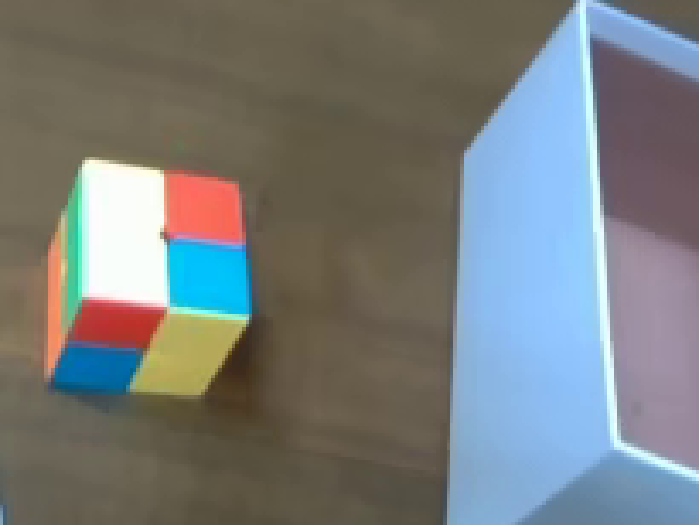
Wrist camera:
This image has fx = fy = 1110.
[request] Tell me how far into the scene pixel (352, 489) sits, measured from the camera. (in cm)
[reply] About 35.8 centimeters from the camera.
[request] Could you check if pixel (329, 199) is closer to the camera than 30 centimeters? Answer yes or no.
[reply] no
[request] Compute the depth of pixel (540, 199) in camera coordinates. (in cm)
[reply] Pixel (540, 199) sits about 38.1 centimeters away.
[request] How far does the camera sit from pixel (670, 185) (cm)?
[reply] It's 47.3 centimeters away.
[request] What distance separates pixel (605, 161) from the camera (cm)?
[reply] Close to 46.4 centimeters.
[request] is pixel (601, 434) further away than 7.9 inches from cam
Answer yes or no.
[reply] yes
